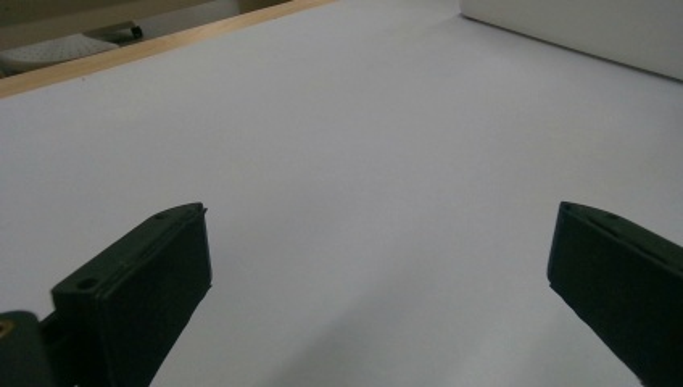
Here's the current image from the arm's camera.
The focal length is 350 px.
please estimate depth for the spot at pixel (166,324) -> approx. 75 millimeters
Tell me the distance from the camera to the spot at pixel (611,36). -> approx. 320 millimeters
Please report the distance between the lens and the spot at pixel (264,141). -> approx. 246 millimeters
